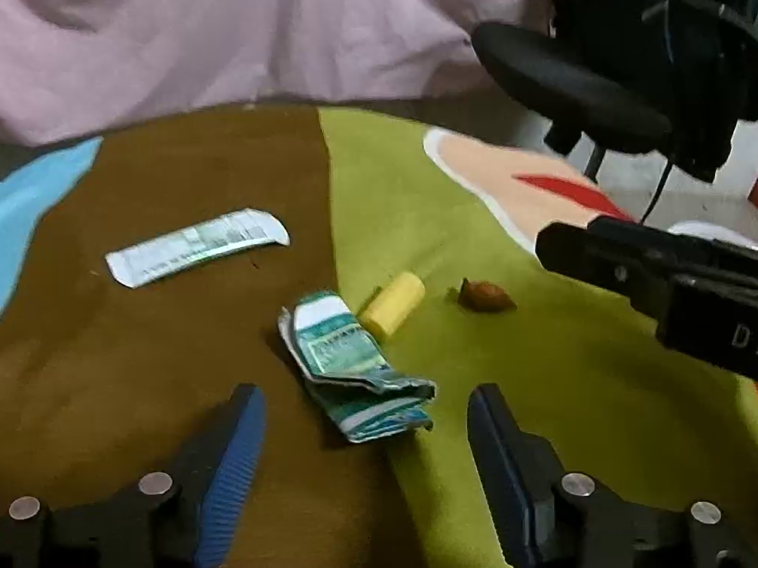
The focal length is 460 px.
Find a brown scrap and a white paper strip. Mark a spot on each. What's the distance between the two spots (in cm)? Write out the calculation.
Brown scrap: pixel (485, 296), depth ~ 18.7 cm
White paper strip: pixel (199, 256), depth ~ 17.7 cm
Gap across the image ~ 11.7 cm
Depth gap = 18.7 - 17.7 = 1.0 cm
Total distance = sqrt(gap across the image**2 + depth gap**2) = sqrt(11.7**2 + 1.0**2) = 11.7 cm
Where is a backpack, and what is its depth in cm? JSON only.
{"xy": [655, 55], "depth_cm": 54.2}
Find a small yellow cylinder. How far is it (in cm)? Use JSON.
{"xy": [395, 301], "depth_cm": 17.8}
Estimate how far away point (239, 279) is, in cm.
17.7
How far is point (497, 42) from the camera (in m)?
0.745
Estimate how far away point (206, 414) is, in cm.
12.8
